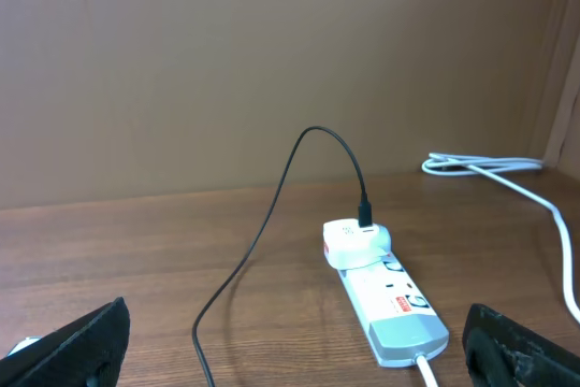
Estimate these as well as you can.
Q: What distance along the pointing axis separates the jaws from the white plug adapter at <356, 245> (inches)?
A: 9.1 in
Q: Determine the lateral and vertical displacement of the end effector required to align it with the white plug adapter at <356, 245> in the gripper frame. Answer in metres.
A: 0.059 m to the right; 0.126 m down
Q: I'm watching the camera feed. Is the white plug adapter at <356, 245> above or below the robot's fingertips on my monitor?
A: above
